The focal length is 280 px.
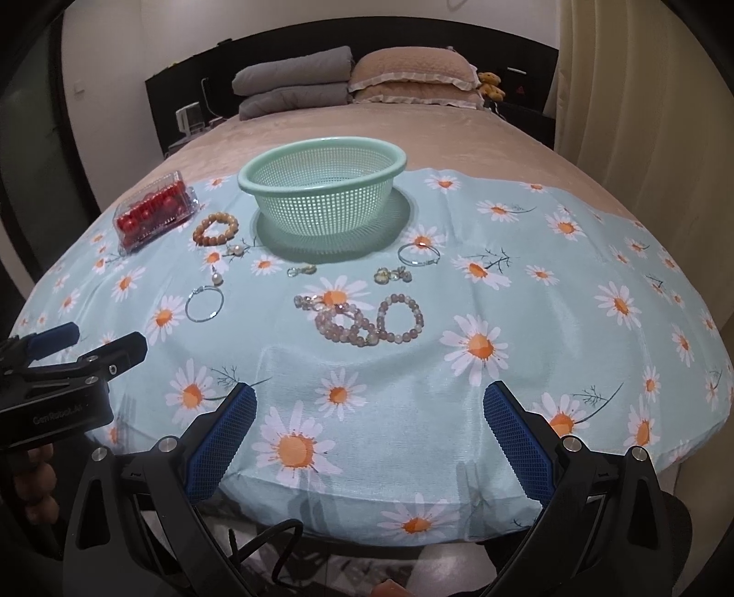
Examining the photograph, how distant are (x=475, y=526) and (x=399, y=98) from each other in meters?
1.588

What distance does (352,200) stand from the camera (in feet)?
0.916

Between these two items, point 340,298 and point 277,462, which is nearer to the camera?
point 277,462

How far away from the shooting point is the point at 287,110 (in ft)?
3.909

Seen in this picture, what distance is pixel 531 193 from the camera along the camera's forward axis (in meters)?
0.387

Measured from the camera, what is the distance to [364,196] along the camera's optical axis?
282mm

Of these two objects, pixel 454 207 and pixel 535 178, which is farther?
pixel 535 178

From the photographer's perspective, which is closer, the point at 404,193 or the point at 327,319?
the point at 327,319

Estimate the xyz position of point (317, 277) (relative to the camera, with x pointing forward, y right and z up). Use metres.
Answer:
(0.278, -0.048, 0.028)

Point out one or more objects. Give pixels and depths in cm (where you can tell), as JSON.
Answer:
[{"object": "silver hoop", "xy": [204, 303]}, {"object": "orange bead bracelet", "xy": [216, 228]}, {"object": "empty mint green basket", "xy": [321, 188], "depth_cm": 24.5}]

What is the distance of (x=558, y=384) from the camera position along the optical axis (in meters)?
0.185

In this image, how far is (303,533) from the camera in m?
0.157

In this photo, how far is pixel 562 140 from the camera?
1.126m

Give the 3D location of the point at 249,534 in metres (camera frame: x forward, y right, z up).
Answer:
(0.160, -0.096, -0.188)

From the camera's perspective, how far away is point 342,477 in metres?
0.166

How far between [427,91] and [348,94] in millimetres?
410

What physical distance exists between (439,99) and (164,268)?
56.97 inches

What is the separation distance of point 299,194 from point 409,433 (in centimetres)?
22.4
